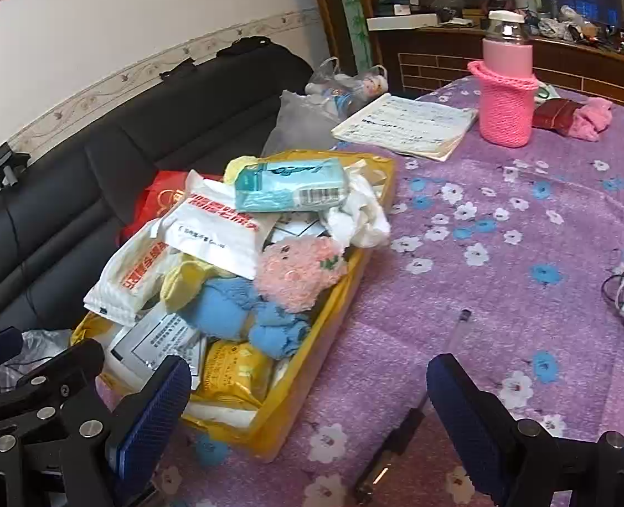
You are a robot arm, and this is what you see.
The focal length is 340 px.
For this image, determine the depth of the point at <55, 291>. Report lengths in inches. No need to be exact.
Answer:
~29 inches.
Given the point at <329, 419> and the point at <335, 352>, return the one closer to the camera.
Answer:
The point at <329, 419>.
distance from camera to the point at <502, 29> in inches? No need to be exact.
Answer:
~12 inches.
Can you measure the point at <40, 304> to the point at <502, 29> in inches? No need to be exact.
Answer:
~44 inches.
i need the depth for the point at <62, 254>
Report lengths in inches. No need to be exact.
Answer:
~32 inches.
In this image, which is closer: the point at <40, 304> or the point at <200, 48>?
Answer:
The point at <40, 304>.
